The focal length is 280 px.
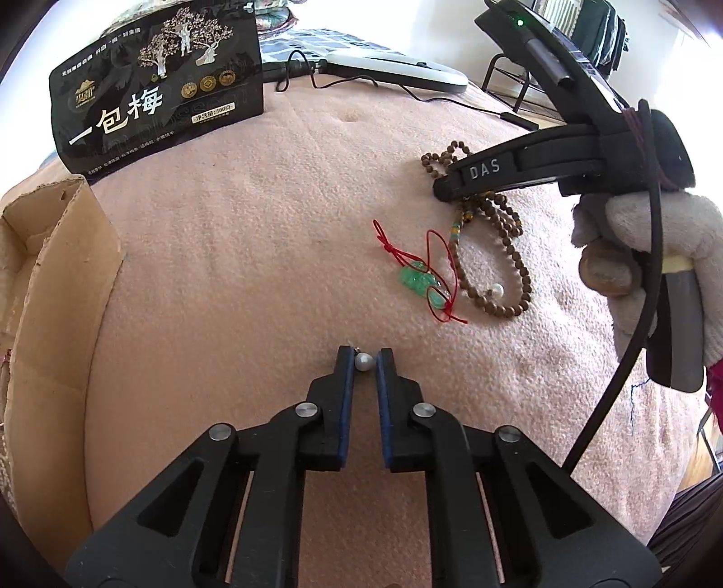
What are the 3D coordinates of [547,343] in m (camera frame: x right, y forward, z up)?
(0.111, 0.139, -0.035)

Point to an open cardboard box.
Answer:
(54, 272)

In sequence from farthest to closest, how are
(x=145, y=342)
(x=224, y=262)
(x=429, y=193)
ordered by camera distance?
(x=429, y=193), (x=224, y=262), (x=145, y=342)

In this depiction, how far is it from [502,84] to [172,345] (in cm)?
248.8

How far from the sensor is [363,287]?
14.2cm

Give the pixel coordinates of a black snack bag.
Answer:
(158, 86)

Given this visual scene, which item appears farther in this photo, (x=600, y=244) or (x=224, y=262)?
(x=224, y=262)

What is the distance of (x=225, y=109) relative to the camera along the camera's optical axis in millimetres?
216

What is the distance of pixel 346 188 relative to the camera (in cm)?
18.4

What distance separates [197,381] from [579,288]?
0.252 metres

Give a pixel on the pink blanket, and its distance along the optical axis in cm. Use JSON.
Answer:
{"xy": [253, 253], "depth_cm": 14.6}

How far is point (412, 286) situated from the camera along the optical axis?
0.480 feet

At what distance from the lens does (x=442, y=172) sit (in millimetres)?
206

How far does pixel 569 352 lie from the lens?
137mm

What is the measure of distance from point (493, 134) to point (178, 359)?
0.385m

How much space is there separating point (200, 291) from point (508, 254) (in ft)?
0.625

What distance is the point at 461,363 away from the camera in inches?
4.97

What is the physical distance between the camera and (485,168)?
0.111 meters

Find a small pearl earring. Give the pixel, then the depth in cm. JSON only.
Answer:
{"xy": [364, 362], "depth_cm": 11.8}

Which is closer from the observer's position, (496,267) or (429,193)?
(496,267)

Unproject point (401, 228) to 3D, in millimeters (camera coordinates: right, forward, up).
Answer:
(23, 169, 35)

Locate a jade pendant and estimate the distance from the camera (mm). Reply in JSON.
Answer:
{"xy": [418, 282], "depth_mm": 148}
